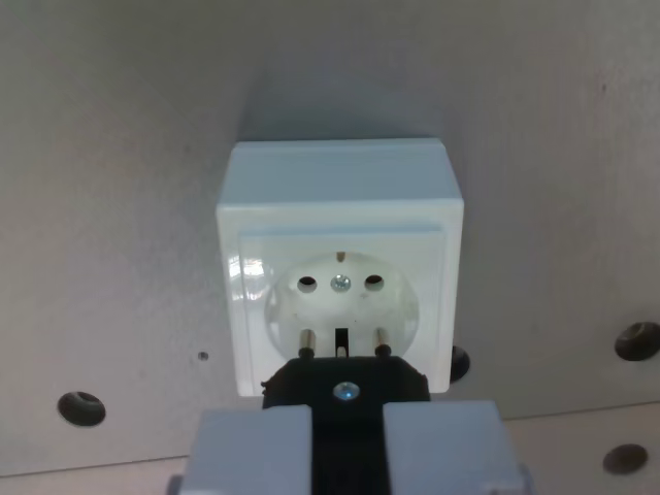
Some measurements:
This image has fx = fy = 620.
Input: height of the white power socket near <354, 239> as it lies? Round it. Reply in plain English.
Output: The white power socket near <354, 239> stands 5 cm high.
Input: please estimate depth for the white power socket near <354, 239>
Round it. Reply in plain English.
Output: The camera sees the white power socket near <354, 239> at a depth of 15 cm.
